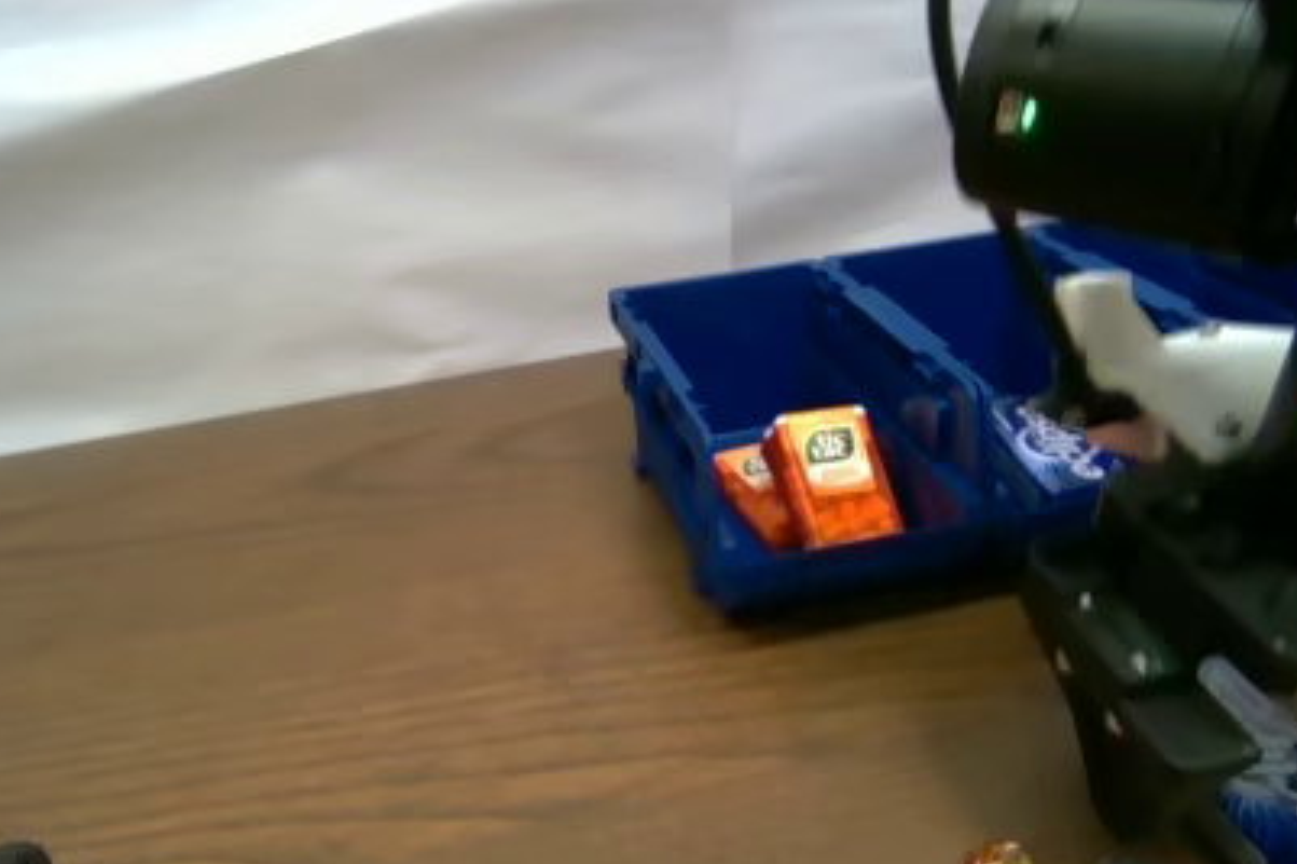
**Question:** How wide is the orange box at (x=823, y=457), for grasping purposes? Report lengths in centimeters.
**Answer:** 3.7 cm

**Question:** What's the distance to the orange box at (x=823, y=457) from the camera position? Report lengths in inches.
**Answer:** 15.5 in

